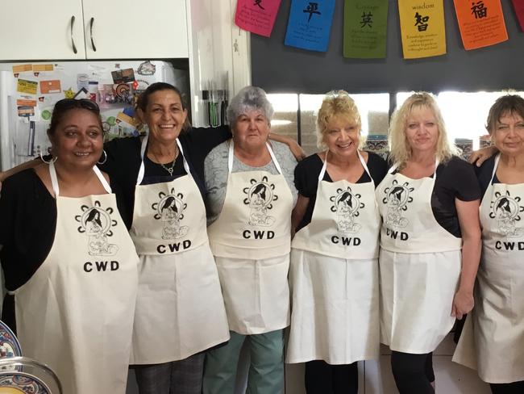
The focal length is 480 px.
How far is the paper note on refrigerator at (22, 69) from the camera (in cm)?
179.5
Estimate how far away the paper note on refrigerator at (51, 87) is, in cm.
179.2
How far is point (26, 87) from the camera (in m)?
1.784
